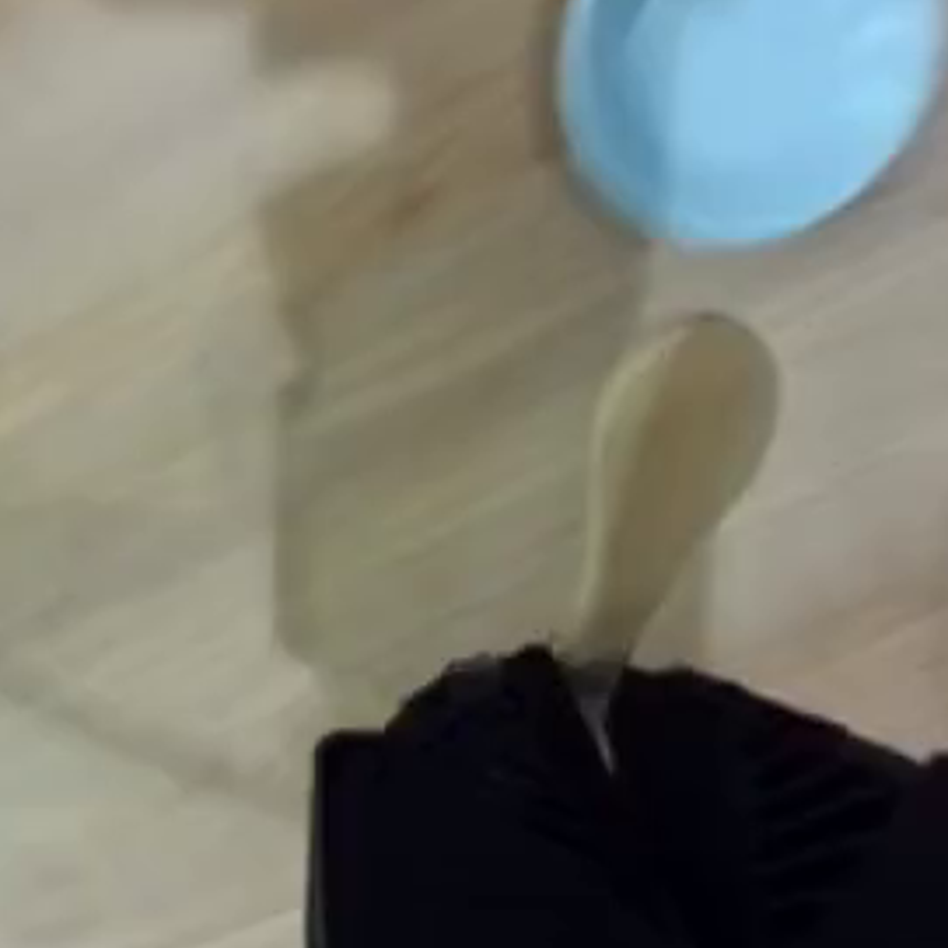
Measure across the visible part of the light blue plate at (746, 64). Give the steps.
Real span ≈ 7.9 cm
Opposite edges: (561, 103), (932, 103)
Span in pixels = 932 - 561 = 371 px
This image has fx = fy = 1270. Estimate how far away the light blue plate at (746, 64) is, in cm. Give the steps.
Distance from the camera = focal length * real span / span in pixels = 1270 * 7.9 / 371 = 27.0 cm
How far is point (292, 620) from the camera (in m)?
0.328
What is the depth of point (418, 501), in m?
0.317
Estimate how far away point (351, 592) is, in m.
0.325
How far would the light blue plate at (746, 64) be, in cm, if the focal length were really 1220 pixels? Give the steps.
Distance from the camera = focal length * real span / span in pixels = 1220 * 7.9 / 371 = 26.0 cm
